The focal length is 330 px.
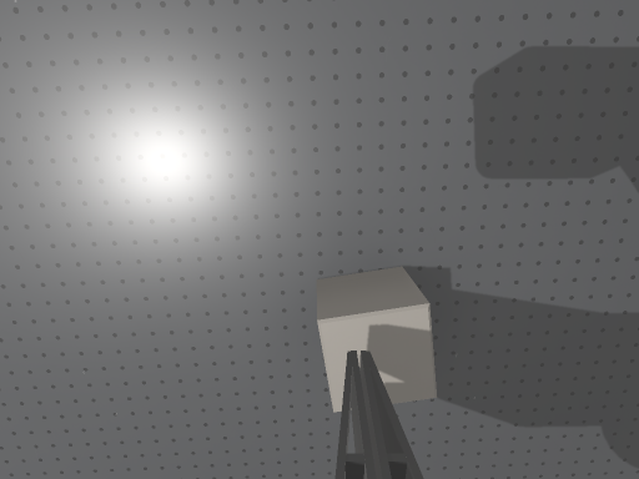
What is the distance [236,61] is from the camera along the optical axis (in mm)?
118

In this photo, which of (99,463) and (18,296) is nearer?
(18,296)

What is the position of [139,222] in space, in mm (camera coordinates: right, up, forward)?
(-72, 7, 132)

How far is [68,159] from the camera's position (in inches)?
4.94

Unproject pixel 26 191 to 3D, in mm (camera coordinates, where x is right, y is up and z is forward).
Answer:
(-113, 19, 128)

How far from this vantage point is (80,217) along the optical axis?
0.431ft

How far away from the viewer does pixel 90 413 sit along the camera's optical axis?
15.6cm

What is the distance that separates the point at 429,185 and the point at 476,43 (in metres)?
0.051

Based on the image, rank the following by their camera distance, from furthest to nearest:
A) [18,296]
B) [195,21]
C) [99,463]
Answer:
[99,463], [18,296], [195,21]

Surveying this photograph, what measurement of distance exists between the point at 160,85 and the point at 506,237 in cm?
14.5

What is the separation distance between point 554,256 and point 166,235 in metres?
0.160

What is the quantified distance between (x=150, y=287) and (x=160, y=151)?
0.056 metres

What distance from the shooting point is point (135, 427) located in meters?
0.158

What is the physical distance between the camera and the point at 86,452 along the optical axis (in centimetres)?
16.2

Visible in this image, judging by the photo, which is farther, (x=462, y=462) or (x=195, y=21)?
(x=462, y=462)

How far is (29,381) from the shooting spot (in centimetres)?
15.1

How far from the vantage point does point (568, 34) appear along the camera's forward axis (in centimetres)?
11.7
